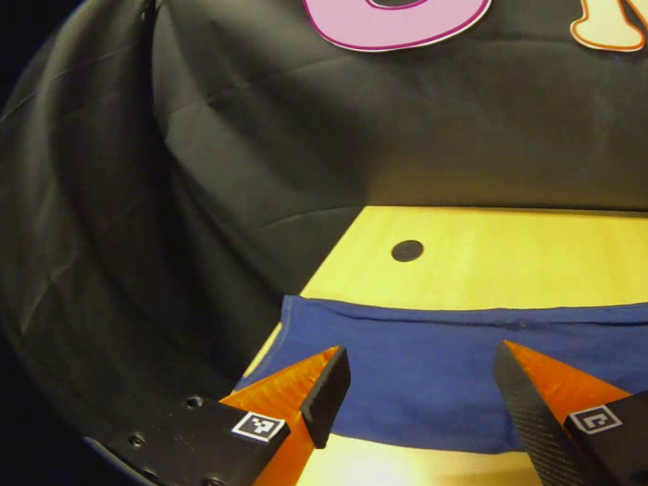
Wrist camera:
What distance separates pixel (258,423) from the camera (mm)? No need to be exact. Format: JSON
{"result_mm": 71}
More than 35 millimetres between the camera and pixel (277,407)? Format: JSON
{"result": true}
please estimate depth for pixel (284,409)
In mm, please. No need to be exact. Format: JSON
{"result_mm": 84}
Camera distance of pixel (258,386) (mm)? No need to be exact. Format: JSON
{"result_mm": 100}
In the actual world, pixel (277,407) is how far from pixel (284,409) (mm)? No need to be exact. Format: JSON
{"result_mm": 3}
Work out how far pixel (258,386) is from pixel (258,423). In mm, please. No need to be exact. Format: JSON
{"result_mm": 30}
